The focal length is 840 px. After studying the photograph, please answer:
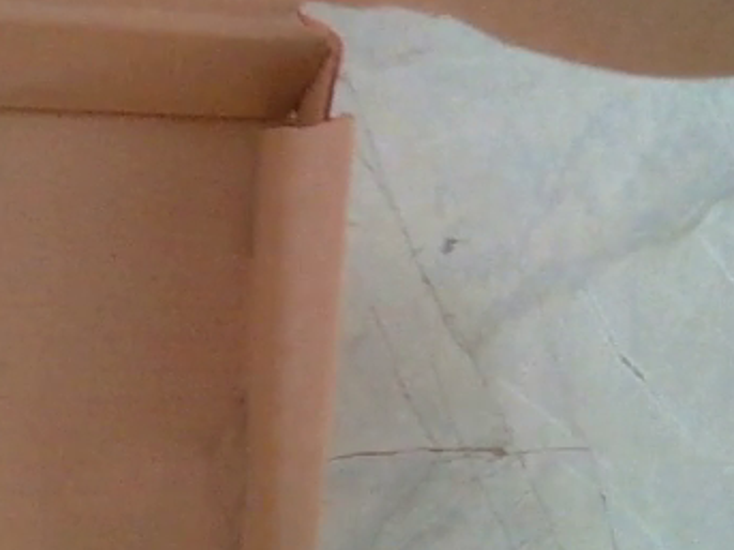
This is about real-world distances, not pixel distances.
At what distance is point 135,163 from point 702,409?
0.091 metres

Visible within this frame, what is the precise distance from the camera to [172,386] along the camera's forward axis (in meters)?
0.112

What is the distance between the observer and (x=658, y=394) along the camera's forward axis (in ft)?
0.420

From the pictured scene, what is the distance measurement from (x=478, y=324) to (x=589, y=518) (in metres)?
0.037

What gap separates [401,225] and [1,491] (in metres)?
0.065

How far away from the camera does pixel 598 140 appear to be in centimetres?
11.9

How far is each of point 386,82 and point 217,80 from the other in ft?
0.073

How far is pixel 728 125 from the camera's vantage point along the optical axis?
0.402 ft

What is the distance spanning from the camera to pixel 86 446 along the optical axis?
0.365 ft

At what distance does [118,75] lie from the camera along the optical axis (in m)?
0.103

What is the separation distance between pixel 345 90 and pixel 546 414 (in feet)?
0.181

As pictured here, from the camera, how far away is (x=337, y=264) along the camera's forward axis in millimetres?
114

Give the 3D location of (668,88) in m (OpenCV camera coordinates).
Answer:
(0.042, -0.026, 0.120)

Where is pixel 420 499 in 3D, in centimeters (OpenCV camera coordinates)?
(0.8, 3.3, 12.3)

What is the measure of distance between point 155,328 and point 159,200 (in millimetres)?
17

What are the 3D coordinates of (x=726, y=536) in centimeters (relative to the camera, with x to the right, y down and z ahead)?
(5.7, 4.1, 13.5)

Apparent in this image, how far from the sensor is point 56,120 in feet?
0.339

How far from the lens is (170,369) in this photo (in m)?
0.112
